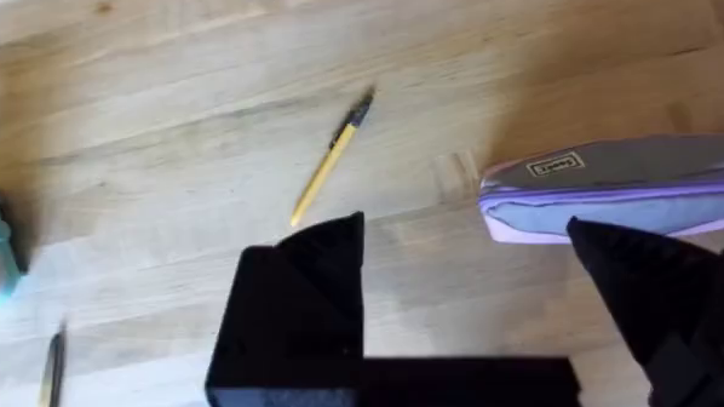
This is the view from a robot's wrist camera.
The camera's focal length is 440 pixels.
Question: I'd like the distance from the camera to the bag at [625, 201]. In centimetres, please. Just the number.
Answer: 31.2

Question: What depth does the camera see the point at [523, 282] at in centimetres? Just the number.
Answer: 40.5

Question: How far away does the pen at [333, 160] sit from the point where this was shot in centimetres? Just the number.
Answer: 43.8

